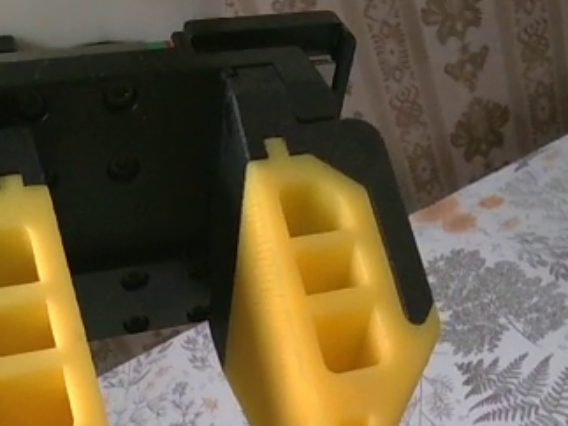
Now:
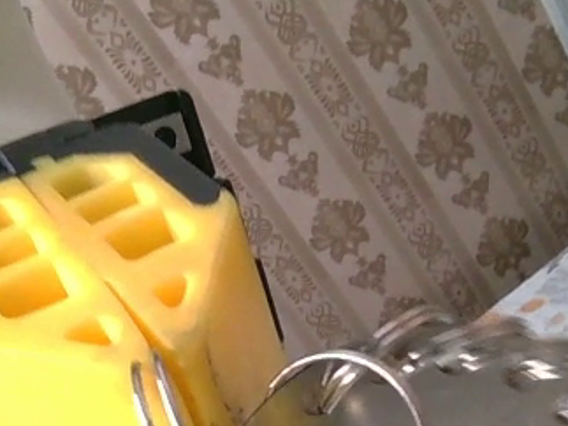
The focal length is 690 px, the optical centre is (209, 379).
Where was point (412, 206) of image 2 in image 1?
[403, 67]
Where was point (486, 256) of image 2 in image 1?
[460, 137]
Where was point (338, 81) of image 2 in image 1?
out of view
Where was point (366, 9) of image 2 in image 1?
out of view
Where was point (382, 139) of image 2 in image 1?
out of view
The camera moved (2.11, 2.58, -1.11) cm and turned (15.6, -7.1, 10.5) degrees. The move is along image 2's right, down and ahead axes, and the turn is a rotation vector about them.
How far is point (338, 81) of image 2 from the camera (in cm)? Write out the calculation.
In image 1: out of view, so can't triangulate
Estimated depth ~ 68.9 cm
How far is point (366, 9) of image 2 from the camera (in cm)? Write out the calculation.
In image 1: out of view, so can't triangulate
Estimated depth ~ 67.1 cm
